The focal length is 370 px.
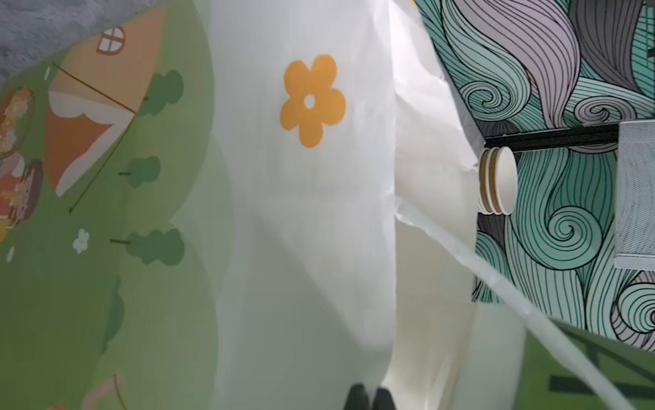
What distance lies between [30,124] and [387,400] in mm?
223

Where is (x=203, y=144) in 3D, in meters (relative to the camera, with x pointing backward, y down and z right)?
(-0.141, -0.021, -0.045)

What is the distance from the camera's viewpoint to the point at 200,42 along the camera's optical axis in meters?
0.146

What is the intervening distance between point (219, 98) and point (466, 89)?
2.665ft

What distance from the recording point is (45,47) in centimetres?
27.1

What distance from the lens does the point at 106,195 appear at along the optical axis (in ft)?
0.542

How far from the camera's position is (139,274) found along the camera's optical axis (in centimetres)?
14.7

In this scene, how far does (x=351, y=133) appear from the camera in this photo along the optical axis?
4.39 inches

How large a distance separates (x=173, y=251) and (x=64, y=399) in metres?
0.071

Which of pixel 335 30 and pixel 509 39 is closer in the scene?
pixel 335 30

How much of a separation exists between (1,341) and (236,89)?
6.06 inches

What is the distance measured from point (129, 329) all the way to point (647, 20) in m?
0.805

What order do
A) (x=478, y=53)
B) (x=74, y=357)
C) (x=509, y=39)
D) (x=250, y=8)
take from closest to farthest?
(x=250, y=8) → (x=74, y=357) → (x=509, y=39) → (x=478, y=53)

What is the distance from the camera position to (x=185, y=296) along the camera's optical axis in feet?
0.443

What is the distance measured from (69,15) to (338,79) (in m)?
0.267

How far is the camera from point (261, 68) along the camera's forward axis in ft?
0.419

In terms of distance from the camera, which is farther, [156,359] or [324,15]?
[156,359]

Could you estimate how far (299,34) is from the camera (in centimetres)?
11.9

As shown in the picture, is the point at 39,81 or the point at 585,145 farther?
the point at 585,145

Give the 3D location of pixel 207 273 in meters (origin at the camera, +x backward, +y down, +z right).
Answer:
(-0.132, 0.022, -0.040)

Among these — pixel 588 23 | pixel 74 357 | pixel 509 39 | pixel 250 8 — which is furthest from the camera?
pixel 509 39

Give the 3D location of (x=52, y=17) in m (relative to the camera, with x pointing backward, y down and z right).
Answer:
(-0.274, -0.122, -0.189)

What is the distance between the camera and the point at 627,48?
61.2cm
